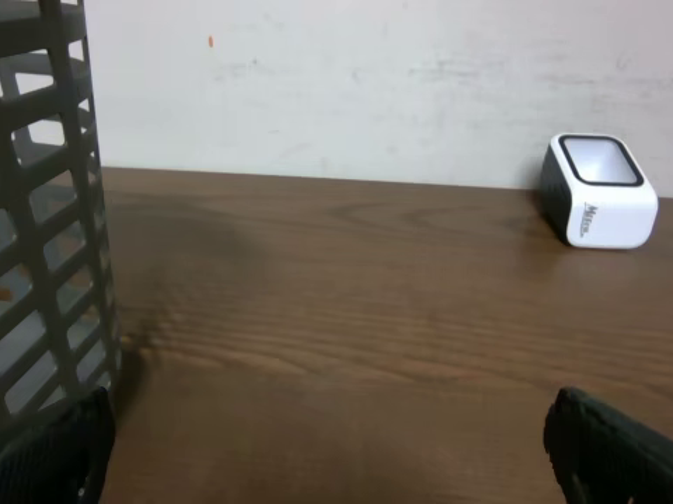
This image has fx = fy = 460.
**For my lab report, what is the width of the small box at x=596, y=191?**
I'd put it at 4.6 inches.

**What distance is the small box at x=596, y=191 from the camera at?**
Depth: 17.3 inches.

